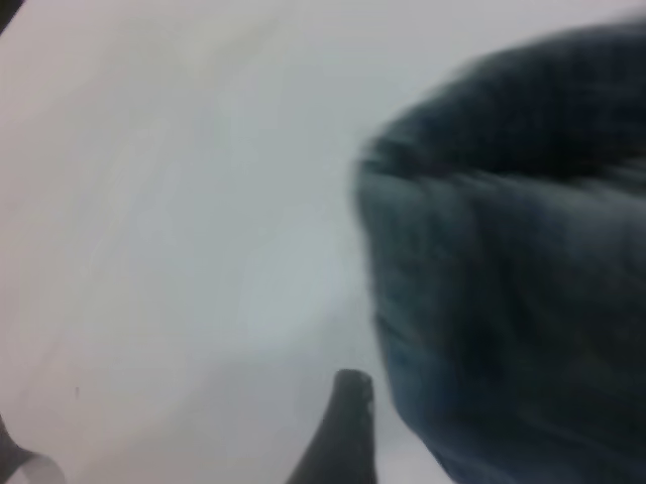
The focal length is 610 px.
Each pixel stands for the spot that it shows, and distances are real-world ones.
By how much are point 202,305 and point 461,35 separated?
0.181 metres

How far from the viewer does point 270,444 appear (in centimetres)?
26.8

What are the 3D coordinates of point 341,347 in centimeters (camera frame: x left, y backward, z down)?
(-1.0, -26.5, 4.3)

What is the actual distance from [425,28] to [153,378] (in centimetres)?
22.1

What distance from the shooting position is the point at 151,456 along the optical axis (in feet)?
0.978

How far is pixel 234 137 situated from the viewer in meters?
0.345

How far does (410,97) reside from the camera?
0.957 ft

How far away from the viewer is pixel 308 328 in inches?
10.89

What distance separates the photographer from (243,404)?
28.1 centimetres

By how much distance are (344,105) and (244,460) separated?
0.580ft

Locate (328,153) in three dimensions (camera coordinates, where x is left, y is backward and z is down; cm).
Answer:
(-0.6, -30.6, -4.7)

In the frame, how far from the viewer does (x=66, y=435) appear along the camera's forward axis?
1.092ft

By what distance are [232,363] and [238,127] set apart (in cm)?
13.5

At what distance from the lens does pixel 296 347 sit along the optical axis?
0.277m

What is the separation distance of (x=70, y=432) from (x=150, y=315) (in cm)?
7.7

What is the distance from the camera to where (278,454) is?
264 mm

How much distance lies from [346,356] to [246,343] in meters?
0.054

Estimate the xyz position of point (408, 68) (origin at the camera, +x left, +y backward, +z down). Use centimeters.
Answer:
(-4.4, -29.9, -8.7)
